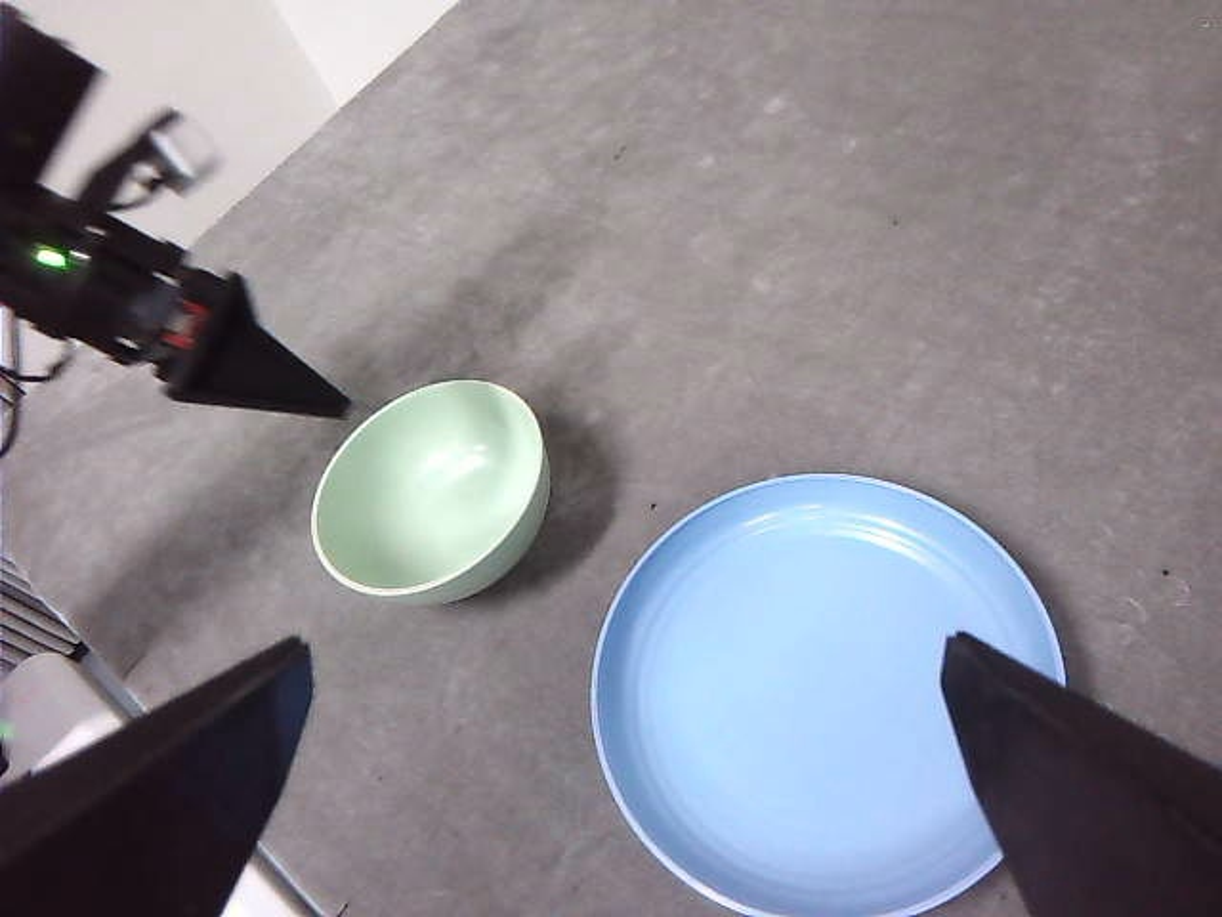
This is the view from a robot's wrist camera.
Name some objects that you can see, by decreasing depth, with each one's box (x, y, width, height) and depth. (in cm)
- light green bowl: [311, 380, 239, 224], 52.1 cm
- blue plate: [592, 476, 472, 441], 38.5 cm

